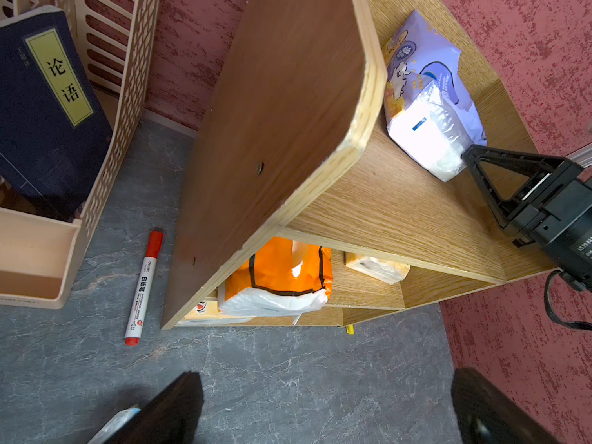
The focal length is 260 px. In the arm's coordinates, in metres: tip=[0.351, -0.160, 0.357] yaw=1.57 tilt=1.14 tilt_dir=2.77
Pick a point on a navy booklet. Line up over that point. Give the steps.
Navy booklet: at (28, 110)
Spot straight below the gripper: (158, 398)
Error right in the picture ≈ -0.202 m
Error up in the picture ≈ 0.231 m
Picture right, in the arm's axes = (cos(yaw), sin(yaw)) = (cos(1.57), sin(1.57)) = (0.001, 1.000)
Picture up, in the arm's axes = (-sin(yaw), cos(yaw)) = (-1.000, 0.001)
Move = error right × picture right + error up × picture up = -0.202 × (0.001, 1.000) + 0.231 × (-1.000, 0.001) = (-0.231, -0.202) m
Goal = tip + move = (0.351, -0.160) + (-0.231, -0.202) = (0.120, -0.362) m
Length of the move = √((-0.231)² + (-0.202)²) = 0.307 m
Already lined up (within 0.02 m)? 0.307 ≥ 0.02, so no
